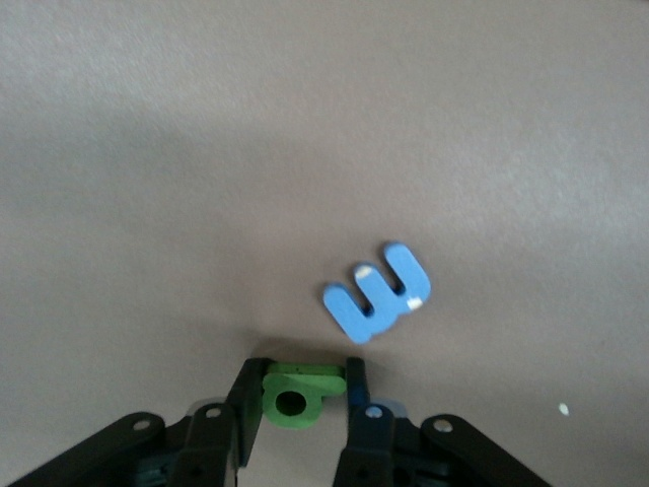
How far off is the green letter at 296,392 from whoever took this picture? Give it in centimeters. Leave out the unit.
15.5
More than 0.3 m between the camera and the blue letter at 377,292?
Nope
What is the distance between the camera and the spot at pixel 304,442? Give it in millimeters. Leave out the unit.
160
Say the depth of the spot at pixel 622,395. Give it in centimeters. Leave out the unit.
15.3
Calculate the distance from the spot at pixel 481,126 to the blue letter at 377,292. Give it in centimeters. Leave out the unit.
6.9
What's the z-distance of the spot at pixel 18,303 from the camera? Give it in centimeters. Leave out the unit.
15.3
